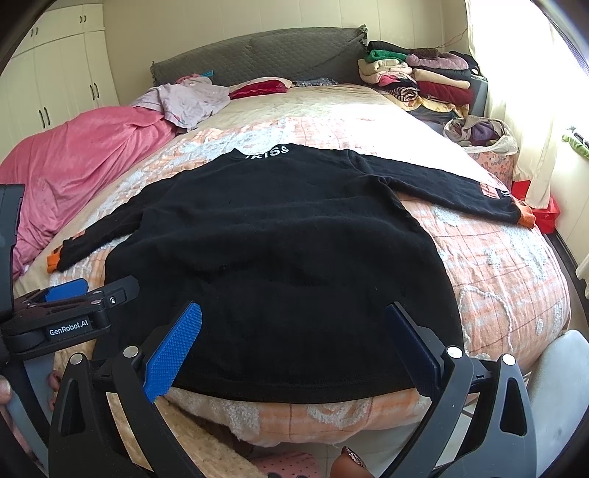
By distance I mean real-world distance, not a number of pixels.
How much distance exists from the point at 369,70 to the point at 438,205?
1746 millimetres

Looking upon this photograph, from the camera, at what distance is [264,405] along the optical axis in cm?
17.8

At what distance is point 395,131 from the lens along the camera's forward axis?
56.7 cm

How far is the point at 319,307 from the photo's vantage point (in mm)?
208

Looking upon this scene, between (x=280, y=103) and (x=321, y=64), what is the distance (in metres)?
1.085

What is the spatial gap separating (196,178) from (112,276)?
252mm

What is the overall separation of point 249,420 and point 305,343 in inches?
4.52

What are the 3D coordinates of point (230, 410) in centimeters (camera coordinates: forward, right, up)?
(18.3, -6.6, -17.8)

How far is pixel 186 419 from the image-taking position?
0.205m

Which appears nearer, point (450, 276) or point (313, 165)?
point (450, 276)

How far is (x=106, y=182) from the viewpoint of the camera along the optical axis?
56.8 cm

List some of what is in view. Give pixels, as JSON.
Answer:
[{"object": "orange-and-white checked quilt", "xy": [497, 265]}]

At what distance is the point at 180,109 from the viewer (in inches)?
33.47

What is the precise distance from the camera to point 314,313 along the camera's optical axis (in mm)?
205

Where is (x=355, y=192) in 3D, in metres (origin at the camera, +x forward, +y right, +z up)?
(0.319, 0.093, 0.072)

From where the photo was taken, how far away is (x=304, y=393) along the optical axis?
0.170 metres

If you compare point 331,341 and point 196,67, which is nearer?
point 331,341

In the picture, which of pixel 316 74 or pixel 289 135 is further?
pixel 316 74
